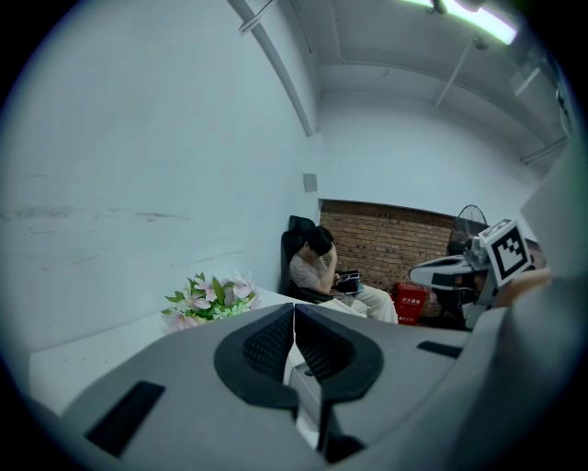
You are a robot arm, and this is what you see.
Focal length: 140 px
depth reading for the spot at (402, 322) - 49.6 inches.
depth reading for the spot at (348, 222) - 65.8 inches.
depth reading for the spot at (215, 281) - 11.2 inches.
depth reading for the spot at (380, 311) - 31.8 inches.
depth reading for the spot at (303, 350) - 3.5 inches.
depth reading for the spot at (200, 252) - 17.7 inches.
